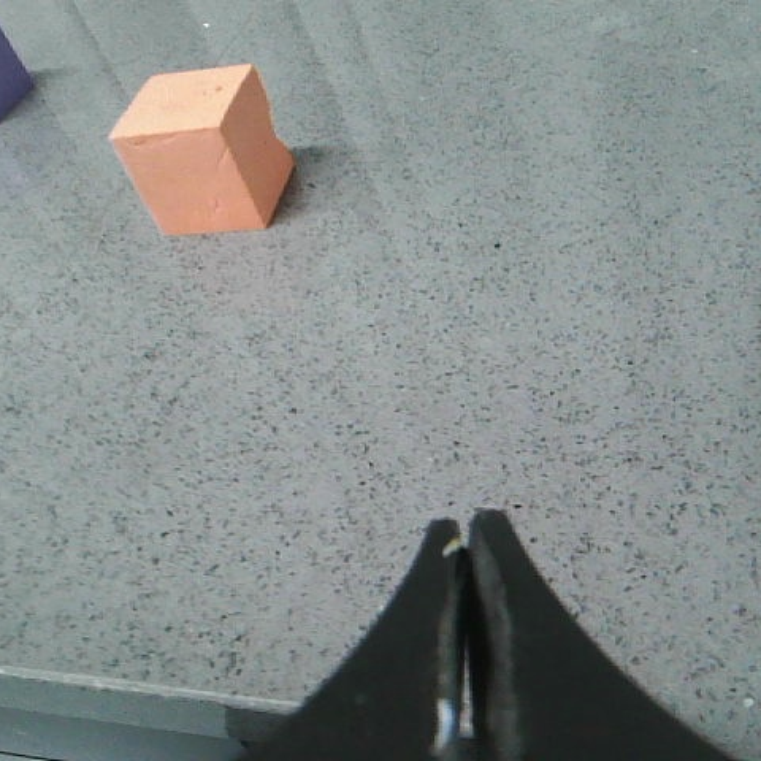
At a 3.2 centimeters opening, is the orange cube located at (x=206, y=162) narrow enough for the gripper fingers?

no

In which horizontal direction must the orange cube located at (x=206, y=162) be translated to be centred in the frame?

right

